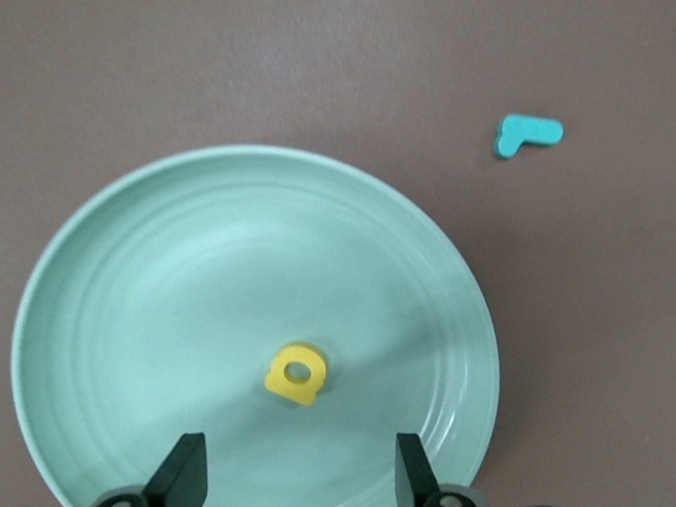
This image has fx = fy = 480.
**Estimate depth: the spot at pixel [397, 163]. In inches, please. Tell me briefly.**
Maybe 8.1 inches.

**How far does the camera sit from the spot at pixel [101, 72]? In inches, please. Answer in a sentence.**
That's 7.8 inches.

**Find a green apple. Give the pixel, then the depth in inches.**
I can't spot any green apple.

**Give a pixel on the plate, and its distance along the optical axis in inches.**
[115, 293], 8.1 inches

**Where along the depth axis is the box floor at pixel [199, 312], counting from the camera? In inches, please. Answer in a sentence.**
I can't spot any box floor.

